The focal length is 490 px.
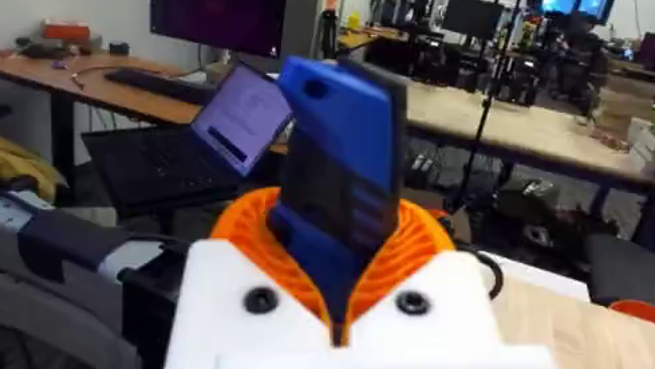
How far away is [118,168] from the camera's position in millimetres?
915

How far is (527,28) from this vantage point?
445.0 cm

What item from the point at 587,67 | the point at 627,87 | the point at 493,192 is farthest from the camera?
the point at 587,67

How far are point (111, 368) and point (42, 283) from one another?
0.303ft

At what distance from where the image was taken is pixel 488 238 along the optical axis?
258.6cm

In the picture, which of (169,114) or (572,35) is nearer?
(169,114)

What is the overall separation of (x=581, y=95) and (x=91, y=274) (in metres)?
5.553

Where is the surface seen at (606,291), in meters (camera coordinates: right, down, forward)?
(0.824, 0.317, 1.467)

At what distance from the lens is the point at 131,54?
7.841ft

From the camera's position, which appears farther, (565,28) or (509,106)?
(565,28)

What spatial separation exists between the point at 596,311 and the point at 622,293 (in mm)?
765

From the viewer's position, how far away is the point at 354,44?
404.5 centimetres

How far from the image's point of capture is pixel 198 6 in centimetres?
184.6

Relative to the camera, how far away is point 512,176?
10.421 ft

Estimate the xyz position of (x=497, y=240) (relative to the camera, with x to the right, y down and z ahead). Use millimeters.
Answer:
(885, 292, 2572)

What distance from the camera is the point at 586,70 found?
4.999m

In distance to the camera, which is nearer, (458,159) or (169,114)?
(169,114)

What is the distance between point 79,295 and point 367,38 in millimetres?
4217

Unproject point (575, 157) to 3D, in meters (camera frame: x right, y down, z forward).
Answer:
(1.025, -0.112, 2.029)

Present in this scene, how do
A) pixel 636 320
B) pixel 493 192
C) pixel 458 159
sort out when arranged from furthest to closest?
pixel 458 159 > pixel 493 192 > pixel 636 320

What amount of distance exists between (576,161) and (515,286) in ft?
4.500

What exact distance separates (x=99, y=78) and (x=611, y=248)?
1879mm

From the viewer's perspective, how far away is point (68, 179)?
87.42 inches
